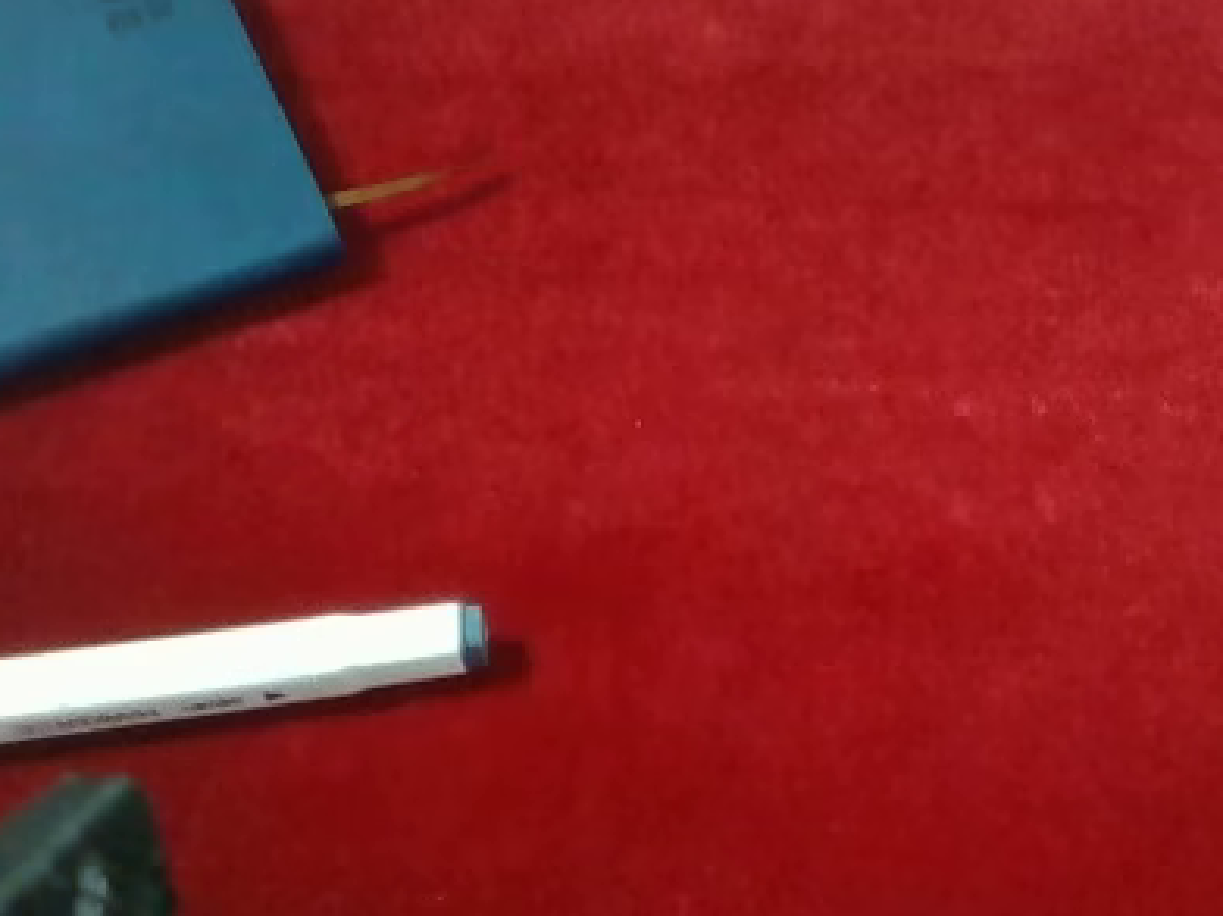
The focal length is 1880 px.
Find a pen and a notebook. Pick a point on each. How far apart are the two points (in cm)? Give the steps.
Pen: pixel (14, 698), depth ≈ 40.2 cm
Notebook: pixel (60, 157), depth ≈ 50.5 cm
Offset across the image ≈ 13.3 cm
Depth offset = 50.5 − 40.2 = 10.3 cm
Distance = √(offset across the image² + depth offset²) = √(13.3² + 10.3²) = 16.8 cm
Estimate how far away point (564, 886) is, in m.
0.388
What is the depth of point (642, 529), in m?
0.444
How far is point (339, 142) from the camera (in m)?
0.535
